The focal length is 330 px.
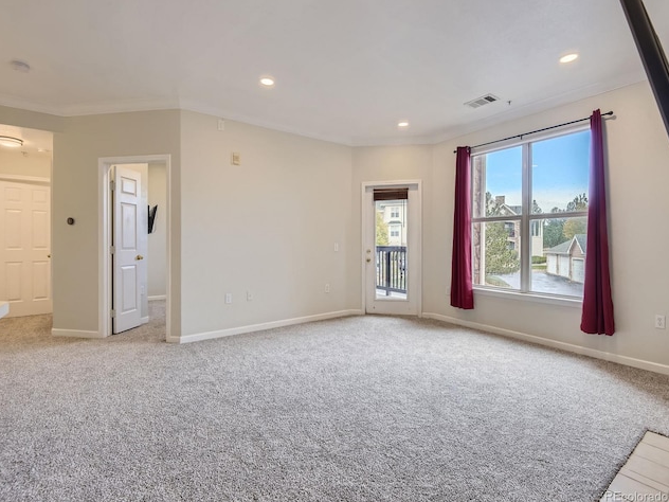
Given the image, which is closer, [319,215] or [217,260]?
[217,260]

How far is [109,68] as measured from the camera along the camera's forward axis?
2936 millimetres

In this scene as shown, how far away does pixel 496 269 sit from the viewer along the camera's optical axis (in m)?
4.23

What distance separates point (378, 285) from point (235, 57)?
3.61 metres

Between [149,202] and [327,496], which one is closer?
[327,496]

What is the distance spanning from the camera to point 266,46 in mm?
2602

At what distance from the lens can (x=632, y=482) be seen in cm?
155

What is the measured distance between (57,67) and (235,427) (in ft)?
11.1

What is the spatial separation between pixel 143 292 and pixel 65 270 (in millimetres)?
978

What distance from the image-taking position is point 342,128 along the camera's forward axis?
4539 mm

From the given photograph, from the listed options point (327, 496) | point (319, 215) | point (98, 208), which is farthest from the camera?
point (319, 215)

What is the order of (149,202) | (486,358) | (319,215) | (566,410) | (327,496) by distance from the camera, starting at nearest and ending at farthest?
(327,496)
(566,410)
(486,358)
(319,215)
(149,202)

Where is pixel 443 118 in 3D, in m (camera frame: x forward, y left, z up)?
(4.16, -1.37, 1.68)

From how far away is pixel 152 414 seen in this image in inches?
83.7

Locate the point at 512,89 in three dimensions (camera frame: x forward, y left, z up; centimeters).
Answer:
(336, -182, 164)

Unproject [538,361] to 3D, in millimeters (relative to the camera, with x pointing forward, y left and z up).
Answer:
(3132, -1938, -1052)

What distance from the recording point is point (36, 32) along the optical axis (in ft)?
7.99

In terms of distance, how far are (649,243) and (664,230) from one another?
0.47ft

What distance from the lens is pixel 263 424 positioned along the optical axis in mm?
2018

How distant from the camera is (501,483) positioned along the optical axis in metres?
1.53

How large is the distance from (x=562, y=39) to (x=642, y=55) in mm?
1558

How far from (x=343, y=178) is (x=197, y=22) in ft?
9.64
